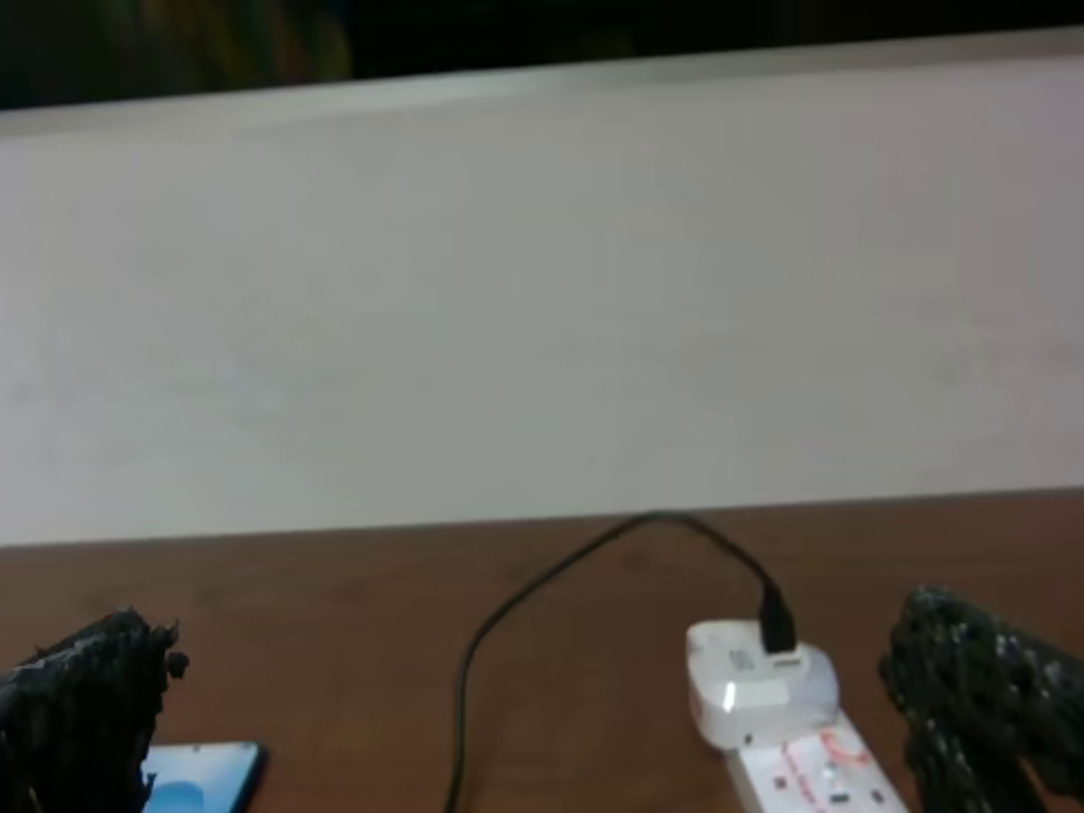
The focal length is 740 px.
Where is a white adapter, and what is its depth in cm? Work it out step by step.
Pixel: (764, 696)
Endpoints: (692, 687), (834, 675)
Apparent span = sqrt((834 - 692)^2 + (687 - 675)^2) = 143 px
Physical span: about 6.8 cm
Distance = focal length * physical span / apparent span = 740 * 6.8 / 143 = 35.2 cm
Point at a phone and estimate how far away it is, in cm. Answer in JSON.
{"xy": [206, 775], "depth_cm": 38.0}
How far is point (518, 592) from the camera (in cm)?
54.4
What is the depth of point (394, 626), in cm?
51.3
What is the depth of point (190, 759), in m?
0.391
